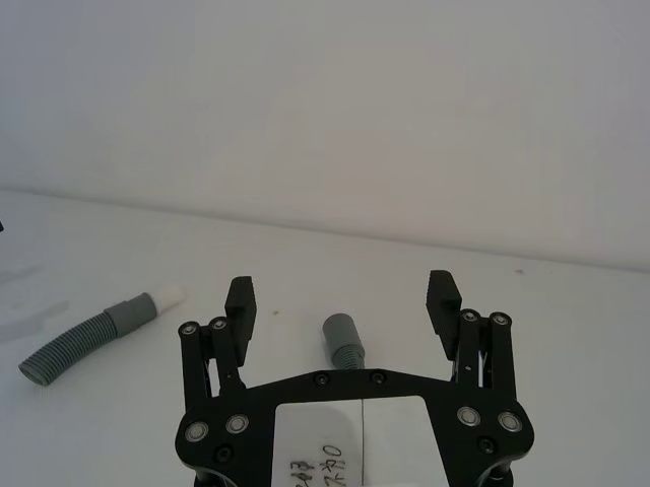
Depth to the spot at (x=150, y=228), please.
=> 480 mm
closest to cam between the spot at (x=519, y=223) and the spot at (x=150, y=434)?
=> the spot at (x=150, y=434)
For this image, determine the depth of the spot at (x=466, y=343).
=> 140 mm
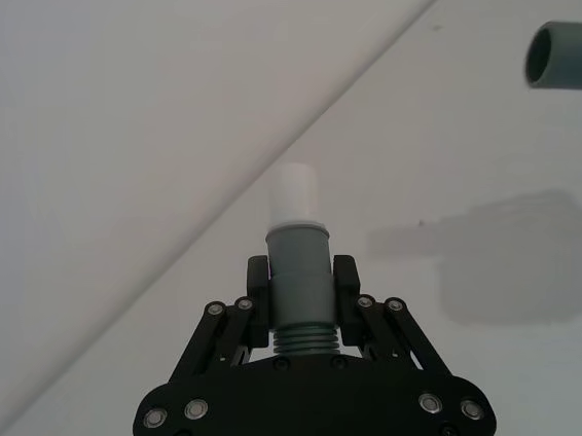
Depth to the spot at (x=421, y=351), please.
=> 124 mm
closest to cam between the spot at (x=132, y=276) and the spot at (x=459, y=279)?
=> the spot at (x=459, y=279)
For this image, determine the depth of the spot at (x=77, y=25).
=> 225 mm
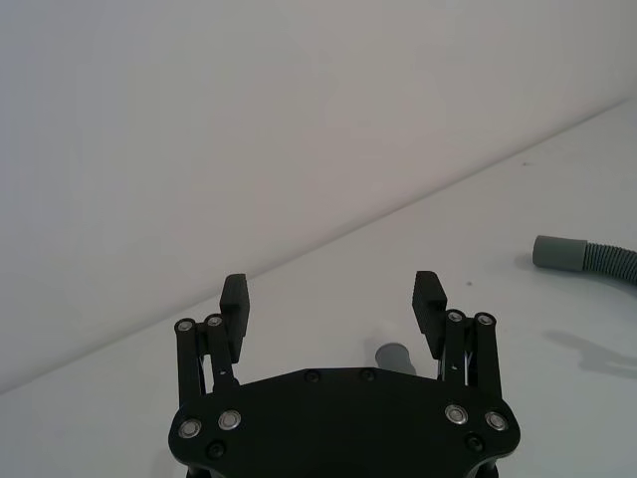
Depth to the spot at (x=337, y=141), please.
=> 419 mm
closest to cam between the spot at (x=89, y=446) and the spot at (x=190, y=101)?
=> the spot at (x=89, y=446)
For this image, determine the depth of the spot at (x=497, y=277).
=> 351 mm
